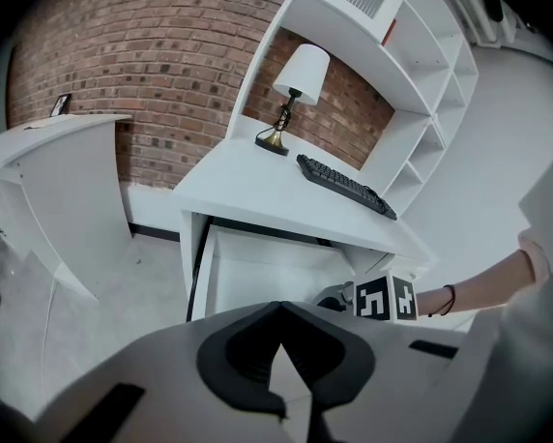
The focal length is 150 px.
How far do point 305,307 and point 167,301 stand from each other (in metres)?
0.88

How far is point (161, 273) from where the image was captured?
708 millimetres

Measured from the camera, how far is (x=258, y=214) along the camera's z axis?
0.15 metres

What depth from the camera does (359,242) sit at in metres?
0.21

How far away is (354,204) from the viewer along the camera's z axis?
358 millimetres

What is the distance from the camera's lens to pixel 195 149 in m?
0.65

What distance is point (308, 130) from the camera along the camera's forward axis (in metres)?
0.69

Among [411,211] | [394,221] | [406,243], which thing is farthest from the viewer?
[411,211]

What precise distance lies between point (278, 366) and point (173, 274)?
839 mm

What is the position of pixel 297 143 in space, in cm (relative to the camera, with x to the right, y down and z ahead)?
(9.6, -36.8, 64.7)

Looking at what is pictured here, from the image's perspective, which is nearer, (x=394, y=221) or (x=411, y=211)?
(x=394, y=221)

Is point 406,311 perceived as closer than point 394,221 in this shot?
Yes

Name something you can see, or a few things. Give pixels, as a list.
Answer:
- lamp (293,90)

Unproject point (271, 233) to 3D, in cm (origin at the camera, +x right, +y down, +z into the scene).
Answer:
(-1.5, 3.4, 40.5)

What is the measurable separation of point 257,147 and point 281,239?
0.32 m

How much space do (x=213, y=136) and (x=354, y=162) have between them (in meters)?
0.82

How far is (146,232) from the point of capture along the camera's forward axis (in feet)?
2.72

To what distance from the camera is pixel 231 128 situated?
0.38 metres
